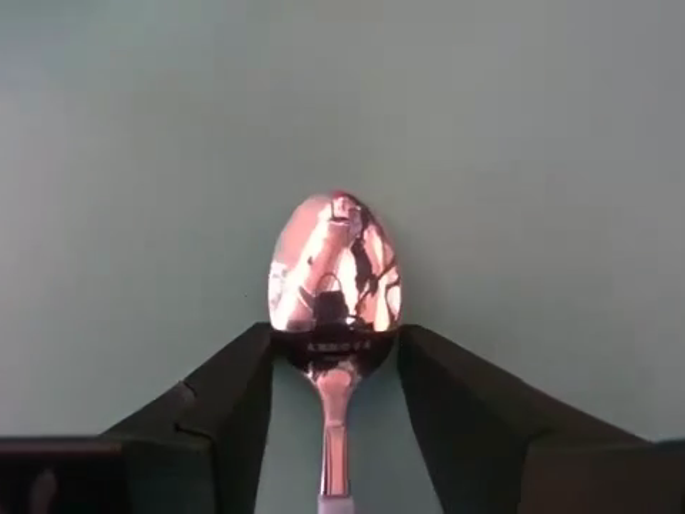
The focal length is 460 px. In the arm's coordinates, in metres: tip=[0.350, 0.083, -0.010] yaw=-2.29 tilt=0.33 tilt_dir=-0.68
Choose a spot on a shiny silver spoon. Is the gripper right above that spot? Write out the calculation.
Shiny silver spoon: pixel (334, 286)
Going straight down, the gripper lands at: (339, 341)
Offset right in the image: about -0.002 m
Offset up in the image: about 0.014 m
Image right, in the arm's axes = (cos(yaw), sin(yaw)) = (cos(-2.29), sin(-2.29)) = (-0.659, -0.752)
Image up, in the arm's axes = (-sin(yaw), cos(yaw)) = (0.752, -0.659)
Move = offset right * image right + offset up * image up = -0.002 * (-0.659, -0.752) + 0.014 * (0.752, -0.659) = (0.012, -0.008) m
Goal = tip + move = (0.350, 0.083) + (0.012, -0.008) = (0.362, 0.075) m
Length of the move = sqrt(0.012^2 + (-0.008)^2) = 0.014 m
Lined up (within 0.02 m)? 0.014 < 0.02, so yes
